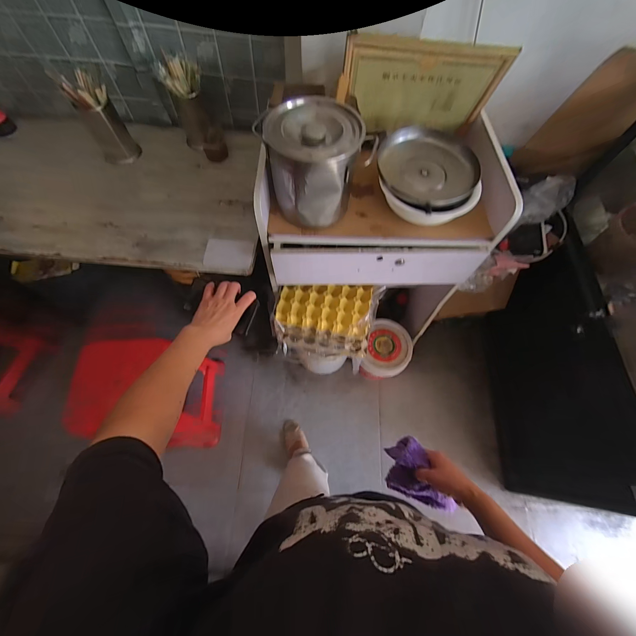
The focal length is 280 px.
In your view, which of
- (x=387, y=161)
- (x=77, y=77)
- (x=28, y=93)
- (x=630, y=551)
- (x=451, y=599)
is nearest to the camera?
(x=451, y=599)

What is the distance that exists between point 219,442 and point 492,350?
126.3 cm

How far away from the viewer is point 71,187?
35.43 inches

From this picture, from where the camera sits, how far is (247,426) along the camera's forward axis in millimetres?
1291

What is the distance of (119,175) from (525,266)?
4.677 ft

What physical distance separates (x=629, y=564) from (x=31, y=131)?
2.873m

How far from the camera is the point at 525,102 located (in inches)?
37.04

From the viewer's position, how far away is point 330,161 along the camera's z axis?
0.598m

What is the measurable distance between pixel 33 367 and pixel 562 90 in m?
2.329

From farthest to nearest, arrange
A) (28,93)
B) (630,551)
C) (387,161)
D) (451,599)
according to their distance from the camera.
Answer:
(630,551), (28,93), (387,161), (451,599)

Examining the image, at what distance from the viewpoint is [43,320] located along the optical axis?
141.6cm

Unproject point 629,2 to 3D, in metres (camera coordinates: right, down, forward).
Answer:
(0.762, -0.771, 0.693)

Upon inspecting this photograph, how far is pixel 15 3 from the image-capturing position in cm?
77.5

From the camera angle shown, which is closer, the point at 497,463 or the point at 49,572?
the point at 49,572

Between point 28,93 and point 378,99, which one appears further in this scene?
point 28,93

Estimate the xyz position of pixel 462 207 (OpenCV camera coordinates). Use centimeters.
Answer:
(35.6, -27.2, 70.0)

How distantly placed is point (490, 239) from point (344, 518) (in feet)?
2.443

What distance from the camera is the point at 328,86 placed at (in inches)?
29.22

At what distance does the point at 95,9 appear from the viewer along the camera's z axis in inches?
30.44

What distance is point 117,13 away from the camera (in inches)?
30.29

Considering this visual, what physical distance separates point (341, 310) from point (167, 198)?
0.648m

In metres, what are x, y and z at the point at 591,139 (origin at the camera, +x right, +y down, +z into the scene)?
(0.903, -0.588, 0.937)

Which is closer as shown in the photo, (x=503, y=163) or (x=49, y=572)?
(x=49, y=572)
